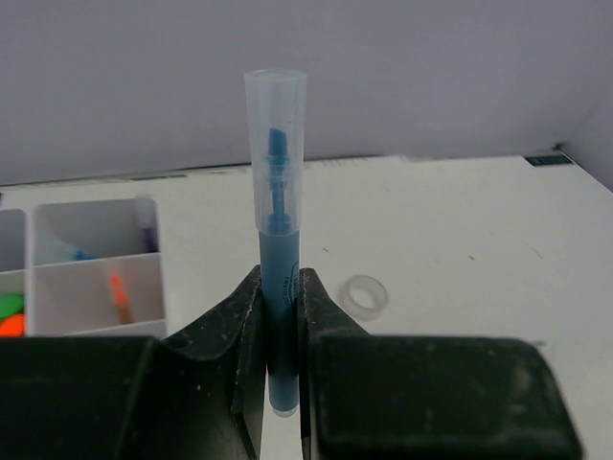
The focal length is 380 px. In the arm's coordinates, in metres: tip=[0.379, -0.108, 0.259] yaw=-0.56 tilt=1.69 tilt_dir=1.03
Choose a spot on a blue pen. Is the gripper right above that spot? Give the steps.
Blue pen: pixel (271, 141)
Spot straight below the gripper: (250, 457)
Offset right in the picture ~ -0.012 m, after correcting for the viewing angle (in raw pixels, the point is right of the landing spot)
Offset up in the picture ~ -0.015 m, after correcting for the viewing angle (in raw pixels, the point is above the landing spot)
Picture right, in the arm's axes = (cos(yaw), sin(yaw)) = (cos(-0.56), sin(-0.56)) = (0.847, -0.531)
Picture up, in the arm's axes = (-sin(yaw), cos(yaw)) = (0.531, 0.847)
Move = offset right * picture right + offset up * picture up = -0.012 * (0.847, -0.531) + (-0.015) * (0.531, 0.847) = (-0.018, -0.006) m
New position = tip + move = (0.379, -0.108) + (-0.018, -0.006) = (0.361, -0.114) m
Length of the move = sqrt((-0.018)**2 + (-0.006)**2) = 0.019 m
Lined up (within 0.02 m)? 0.019 < 0.02, so yes
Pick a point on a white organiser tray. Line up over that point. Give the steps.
White organiser tray: pixel (67, 291)
Spot straight below the gripper: (250, 457)
Offset right in the picture ~ -0.163 m
Offset up in the picture ~ 0.087 m
Picture right, in the arm's axes = (cos(yaw), sin(yaw)) = (cos(-0.56), sin(-0.56)) = (0.847, -0.531)
Picture up, in the arm's axes = (-sin(yaw), cos(yaw)) = (0.531, 0.847)
Move = offset right * picture right + offset up * picture up = -0.163 * (0.847, -0.531) + 0.087 * (0.531, 0.847) = (-0.092, 0.160) m
New position = tip + move = (0.379, -0.108) + (-0.092, 0.160) = (0.287, 0.052) m
Length of the move = sqrt((-0.092)**2 + 0.160**2) = 0.185 m
Lined up before the move (within 0.02 m)? 0.185 >= 0.02, so no
